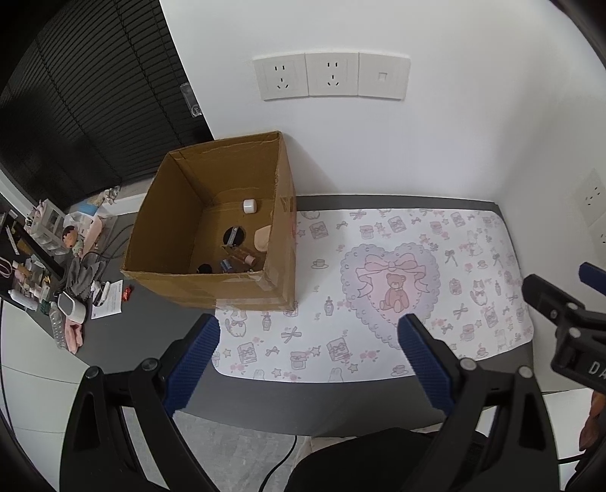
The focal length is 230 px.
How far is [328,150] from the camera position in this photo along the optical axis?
0.47 meters

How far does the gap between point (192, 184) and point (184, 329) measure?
36.0 cm

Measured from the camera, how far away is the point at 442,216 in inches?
21.46

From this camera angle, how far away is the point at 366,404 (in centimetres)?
37.5

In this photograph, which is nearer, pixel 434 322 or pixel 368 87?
pixel 368 87

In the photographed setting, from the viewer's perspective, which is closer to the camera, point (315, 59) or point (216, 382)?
point (315, 59)

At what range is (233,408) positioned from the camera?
0.39m

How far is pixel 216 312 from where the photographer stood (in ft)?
1.59

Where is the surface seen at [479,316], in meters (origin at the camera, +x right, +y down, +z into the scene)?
(0.397, 0.155, 0.421)

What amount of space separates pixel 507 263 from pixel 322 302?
51.8cm

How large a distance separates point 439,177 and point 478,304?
1.078 feet

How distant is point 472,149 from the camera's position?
0.41 metres

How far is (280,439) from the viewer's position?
93.4 cm

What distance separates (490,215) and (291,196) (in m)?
0.58

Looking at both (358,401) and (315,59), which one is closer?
(315,59)

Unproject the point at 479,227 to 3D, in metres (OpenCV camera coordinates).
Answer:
(0.473, -0.063, 0.522)

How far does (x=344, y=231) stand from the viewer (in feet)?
1.80
